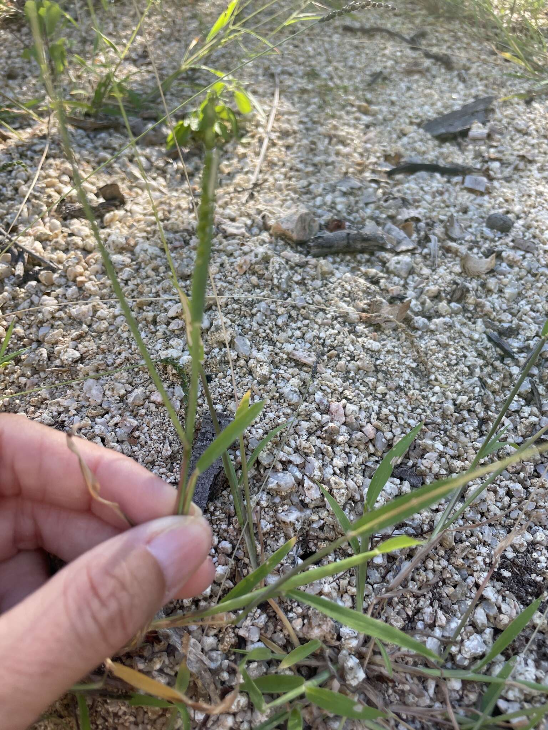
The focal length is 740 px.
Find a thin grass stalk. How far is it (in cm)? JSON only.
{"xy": [96, 227], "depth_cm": 17.1}
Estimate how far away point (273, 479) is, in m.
0.27
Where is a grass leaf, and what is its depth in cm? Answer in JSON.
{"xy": [362, 623], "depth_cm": 20.6}
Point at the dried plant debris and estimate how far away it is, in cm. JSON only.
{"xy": [410, 41], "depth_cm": 49.1}
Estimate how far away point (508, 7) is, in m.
0.51
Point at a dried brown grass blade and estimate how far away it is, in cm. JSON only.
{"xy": [167, 691], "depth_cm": 20.5}
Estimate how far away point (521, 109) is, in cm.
43.9
